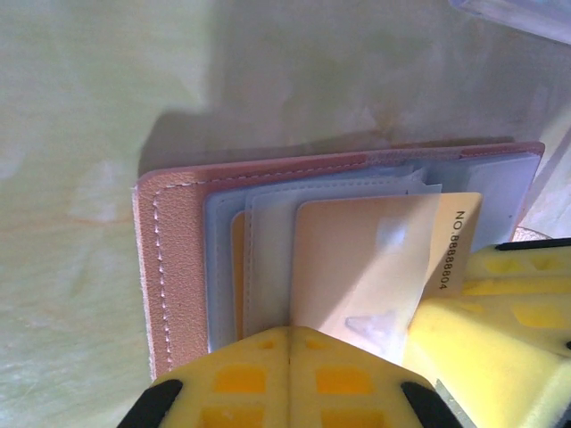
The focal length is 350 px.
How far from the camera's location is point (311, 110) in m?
0.082

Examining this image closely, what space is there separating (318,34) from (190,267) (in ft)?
0.190

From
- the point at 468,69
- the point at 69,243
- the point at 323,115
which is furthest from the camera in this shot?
the point at 468,69

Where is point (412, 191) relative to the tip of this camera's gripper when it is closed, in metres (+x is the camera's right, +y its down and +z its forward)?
(0.034, -0.036, 0.002)

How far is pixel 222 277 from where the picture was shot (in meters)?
0.080

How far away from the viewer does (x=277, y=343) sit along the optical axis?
80mm

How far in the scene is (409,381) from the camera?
0.064 meters

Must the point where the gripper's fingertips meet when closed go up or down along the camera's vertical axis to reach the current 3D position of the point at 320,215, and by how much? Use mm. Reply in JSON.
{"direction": "up", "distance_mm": 29}

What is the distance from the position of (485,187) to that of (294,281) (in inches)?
3.27

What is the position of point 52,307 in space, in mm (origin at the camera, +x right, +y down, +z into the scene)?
(-44, 18, 66)

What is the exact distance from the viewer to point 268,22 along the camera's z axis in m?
0.069

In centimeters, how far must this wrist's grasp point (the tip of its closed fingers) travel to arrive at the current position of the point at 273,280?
1.7

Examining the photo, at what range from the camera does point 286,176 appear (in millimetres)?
82

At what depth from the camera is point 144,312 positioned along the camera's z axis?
3.05 inches

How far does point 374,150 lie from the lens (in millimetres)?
98

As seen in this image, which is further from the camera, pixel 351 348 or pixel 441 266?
pixel 441 266

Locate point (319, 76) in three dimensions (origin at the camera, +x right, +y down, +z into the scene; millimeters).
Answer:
(8, -31, 80)

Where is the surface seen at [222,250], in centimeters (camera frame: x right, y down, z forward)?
(-1.4, 0.8, 7.7)

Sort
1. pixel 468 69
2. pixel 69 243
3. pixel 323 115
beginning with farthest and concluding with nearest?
1. pixel 468 69
2. pixel 323 115
3. pixel 69 243

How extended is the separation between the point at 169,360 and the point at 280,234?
39 mm

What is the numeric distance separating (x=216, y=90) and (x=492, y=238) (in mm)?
127

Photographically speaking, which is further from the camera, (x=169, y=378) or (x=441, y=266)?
(x=441, y=266)

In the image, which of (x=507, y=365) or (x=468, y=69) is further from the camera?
(x=468, y=69)

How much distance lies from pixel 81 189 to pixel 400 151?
81 mm

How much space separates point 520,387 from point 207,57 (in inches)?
3.86

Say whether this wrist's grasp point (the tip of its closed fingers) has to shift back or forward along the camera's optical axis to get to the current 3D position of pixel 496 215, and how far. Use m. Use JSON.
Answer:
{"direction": "forward", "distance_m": 0.042}

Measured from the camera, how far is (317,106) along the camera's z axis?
8.3 cm
